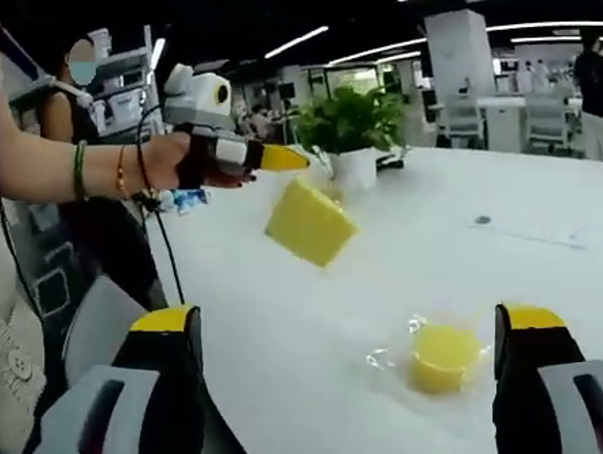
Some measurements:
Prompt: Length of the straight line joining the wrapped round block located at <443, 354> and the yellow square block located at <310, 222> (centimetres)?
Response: 21 cm

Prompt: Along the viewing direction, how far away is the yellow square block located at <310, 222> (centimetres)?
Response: 31 cm

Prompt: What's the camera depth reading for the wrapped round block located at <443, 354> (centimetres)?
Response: 26 cm

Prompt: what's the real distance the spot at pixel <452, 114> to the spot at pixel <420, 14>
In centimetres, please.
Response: 276 cm

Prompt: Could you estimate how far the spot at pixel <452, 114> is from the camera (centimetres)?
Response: 306 cm

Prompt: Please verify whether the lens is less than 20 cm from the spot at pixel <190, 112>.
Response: no

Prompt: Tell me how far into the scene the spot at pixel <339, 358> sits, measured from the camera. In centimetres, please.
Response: 34 cm

